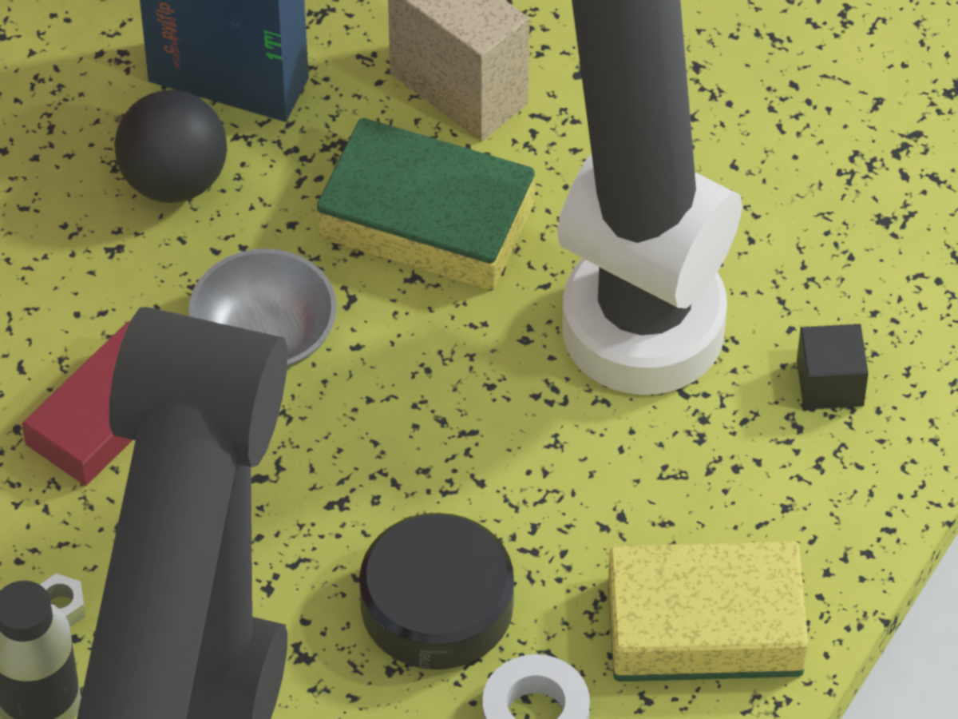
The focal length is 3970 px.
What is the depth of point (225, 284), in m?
2.315
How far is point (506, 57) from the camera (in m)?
2.353
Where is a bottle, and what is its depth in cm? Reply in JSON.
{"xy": [35, 656], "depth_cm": 209.7}
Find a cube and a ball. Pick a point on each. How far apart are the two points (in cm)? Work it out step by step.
Cube: at (832, 366), depth ≈ 225.6 cm
Ball: at (170, 146), depth ≈ 231.7 cm
Offset in the image plane ≈ 40.1 cm
Depth offset = 231.7 − 225.6 = 6.1 cm
Straight-line distance = √(offset in the image plane² + depth offset²) = √(40.1² + 6.1²) = 40.6 cm
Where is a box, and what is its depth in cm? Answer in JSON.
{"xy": [462, 58], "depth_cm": 234.6}
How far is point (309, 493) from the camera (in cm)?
224.8
